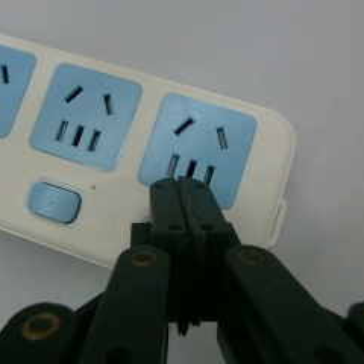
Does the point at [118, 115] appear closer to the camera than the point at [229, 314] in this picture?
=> No.
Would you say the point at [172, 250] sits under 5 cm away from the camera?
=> No.
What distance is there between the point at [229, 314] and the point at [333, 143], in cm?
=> ~10.2 cm.
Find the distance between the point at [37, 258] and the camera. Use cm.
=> ~13.9 cm.
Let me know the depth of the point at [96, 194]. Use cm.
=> ~11.3 cm.
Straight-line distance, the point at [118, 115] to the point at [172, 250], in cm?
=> ~6.0 cm.
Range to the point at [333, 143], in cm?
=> ~14.7 cm.
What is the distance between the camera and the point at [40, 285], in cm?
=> ~13.7 cm.
